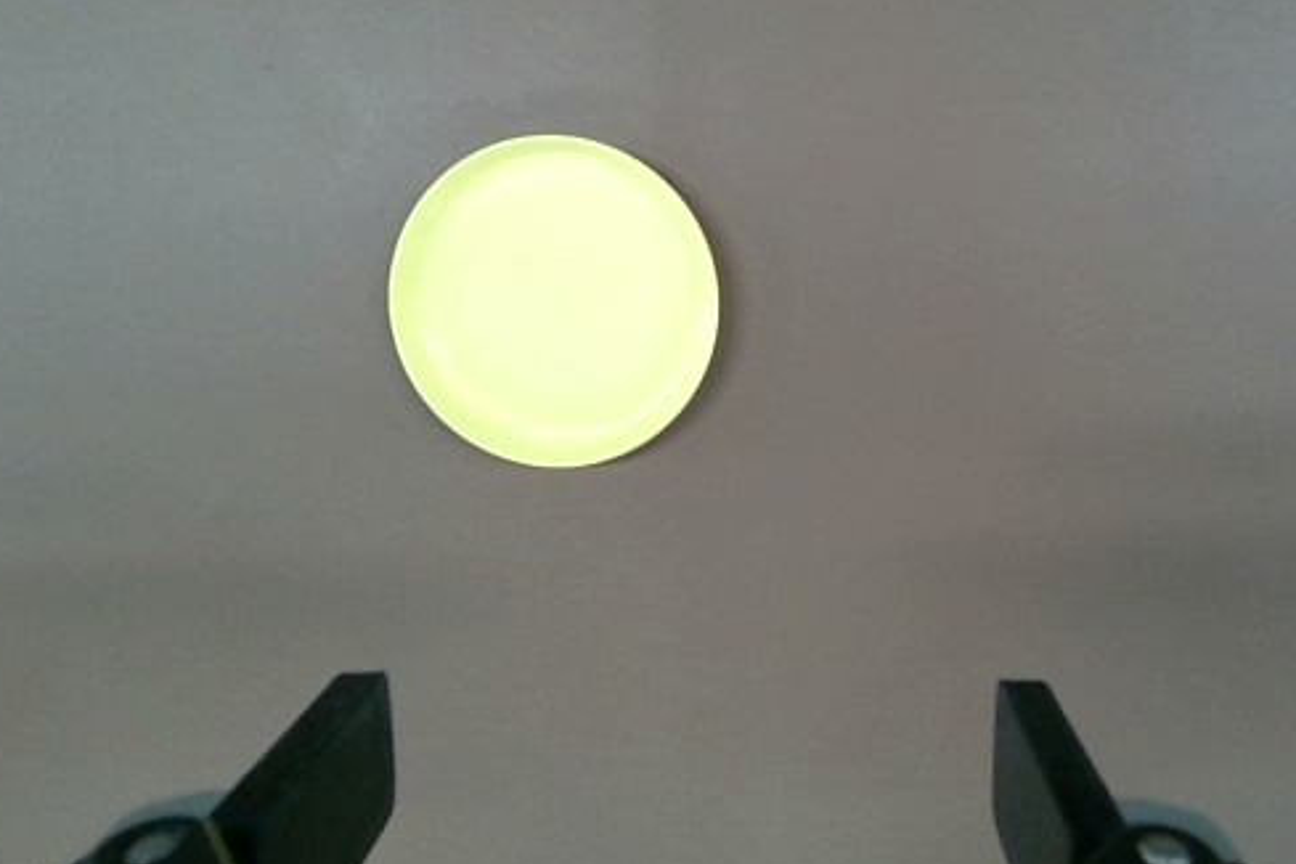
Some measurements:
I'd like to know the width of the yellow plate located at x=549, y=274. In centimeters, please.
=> 18.2 cm
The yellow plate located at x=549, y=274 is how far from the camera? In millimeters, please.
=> 578 mm
